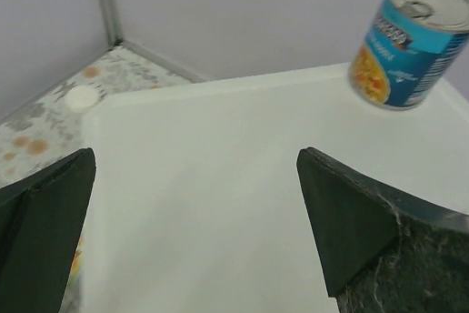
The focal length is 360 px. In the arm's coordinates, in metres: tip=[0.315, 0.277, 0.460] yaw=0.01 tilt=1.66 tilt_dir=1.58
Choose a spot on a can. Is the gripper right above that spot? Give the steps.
Can: pixel (428, 16)
Going straight down, the gripper lands at: (196, 278)
Offset right in the picture: about 0.201 m
Offset up in the picture: about 0.182 m
Picture right, in the arm's axes = (cos(yaw), sin(yaw)) = (cos(0.01), sin(0.01)) = (1.000, 0.010)
Picture up, in the arm's axes = (-sin(yaw), cos(yaw)) = (-0.010, 1.000)
Move = offset right * picture right + offset up * picture up = 0.201 * (1.000, 0.010) + 0.182 * (-0.010, 1.000) = (0.199, 0.184) m
Target = tip + move = (0.315, 0.277) + (0.199, 0.184) = (0.514, 0.461) m
Length of the move = sqrt(0.199^2 + 0.184^2) = 0.271 m
Lined up (within 0.02 m)? 0.271 >= 0.02, so no
